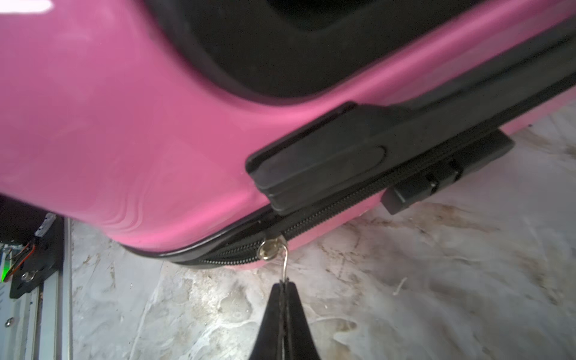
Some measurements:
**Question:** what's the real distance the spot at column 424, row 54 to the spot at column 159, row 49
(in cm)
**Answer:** 7.3

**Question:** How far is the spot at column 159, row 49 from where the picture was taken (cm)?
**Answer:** 4.6

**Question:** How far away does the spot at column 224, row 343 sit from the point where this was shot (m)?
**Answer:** 0.187

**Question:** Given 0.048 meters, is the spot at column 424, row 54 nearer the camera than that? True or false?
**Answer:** False.

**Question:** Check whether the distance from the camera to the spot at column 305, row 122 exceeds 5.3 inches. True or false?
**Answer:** False.

